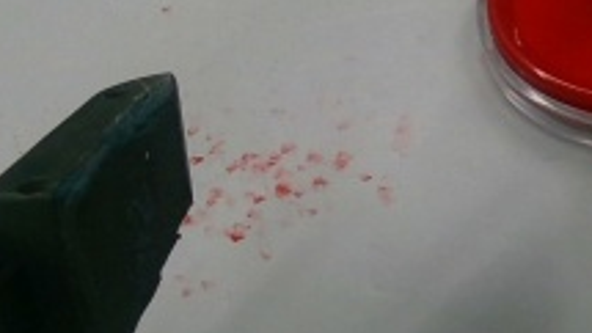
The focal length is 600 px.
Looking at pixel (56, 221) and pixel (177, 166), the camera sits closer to pixel (56, 221).
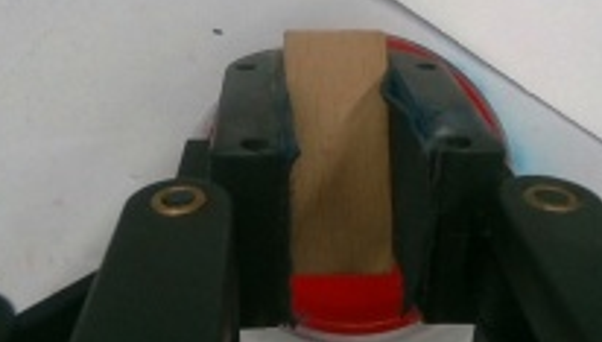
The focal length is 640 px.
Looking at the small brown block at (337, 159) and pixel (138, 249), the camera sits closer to pixel (138, 249).
